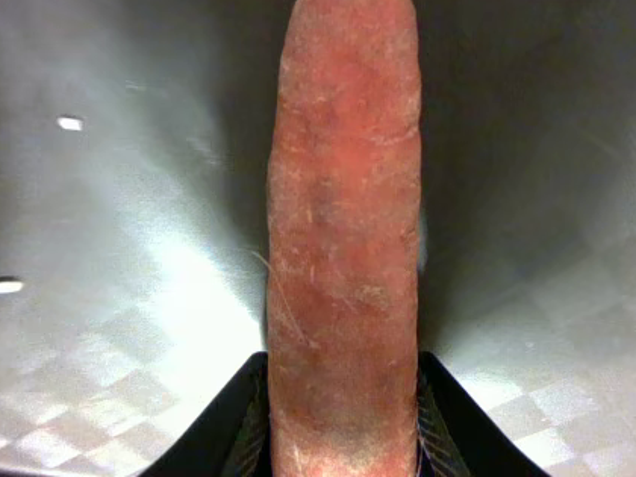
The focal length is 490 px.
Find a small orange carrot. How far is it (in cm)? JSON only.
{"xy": [346, 205], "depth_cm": 6.9}
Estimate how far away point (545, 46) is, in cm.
6.6
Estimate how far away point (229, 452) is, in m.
0.062
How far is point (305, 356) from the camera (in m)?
0.076
